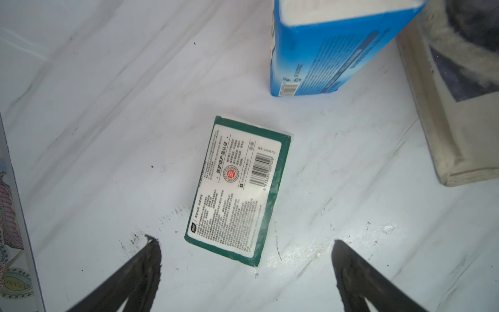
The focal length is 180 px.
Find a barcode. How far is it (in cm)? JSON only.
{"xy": [261, 169], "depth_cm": 18.7}
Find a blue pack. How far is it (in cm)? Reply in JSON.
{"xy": [324, 54], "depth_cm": 13.8}
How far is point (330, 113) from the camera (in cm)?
23.4
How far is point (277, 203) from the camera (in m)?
0.239
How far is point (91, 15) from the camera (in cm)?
27.4
